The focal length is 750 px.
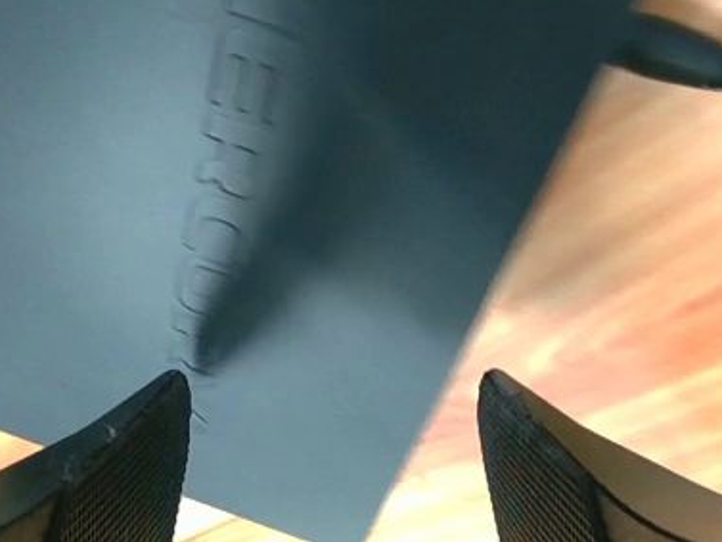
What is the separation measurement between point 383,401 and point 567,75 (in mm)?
72

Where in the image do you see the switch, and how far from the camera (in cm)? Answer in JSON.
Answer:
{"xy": [253, 127], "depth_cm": 12.0}

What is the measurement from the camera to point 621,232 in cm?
14.6

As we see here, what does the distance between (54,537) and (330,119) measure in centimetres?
7.1

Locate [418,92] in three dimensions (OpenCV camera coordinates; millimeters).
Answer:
(8, -26, 112)

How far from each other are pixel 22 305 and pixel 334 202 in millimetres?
74

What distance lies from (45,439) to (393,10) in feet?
0.436

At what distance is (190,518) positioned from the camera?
227mm

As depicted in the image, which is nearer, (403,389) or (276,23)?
(276,23)

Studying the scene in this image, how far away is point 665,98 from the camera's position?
13.1 cm

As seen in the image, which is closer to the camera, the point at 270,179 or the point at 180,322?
the point at 270,179

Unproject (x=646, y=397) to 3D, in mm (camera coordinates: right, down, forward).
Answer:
(64, 28, 167)

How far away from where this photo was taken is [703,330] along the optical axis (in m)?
0.155

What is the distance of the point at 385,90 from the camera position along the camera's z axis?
11.2cm

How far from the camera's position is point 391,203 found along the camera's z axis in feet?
0.404

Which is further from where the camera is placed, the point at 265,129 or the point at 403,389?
the point at 403,389

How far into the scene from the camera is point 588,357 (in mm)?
164

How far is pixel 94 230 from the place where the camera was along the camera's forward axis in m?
0.138
